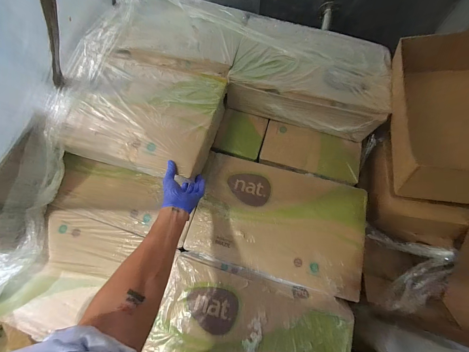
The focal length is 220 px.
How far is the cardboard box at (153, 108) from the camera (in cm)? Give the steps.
Opposite edges: (67, 91), (219, 124)
Physical size ~ 46.8 cm
Size in pixels = sqrt((219 - 67)**2 + (124 - 91)**2) = 156 px
Depth = focal length * physical size / size in pixels = 220 * 46.8 / 156 = 66.0 cm
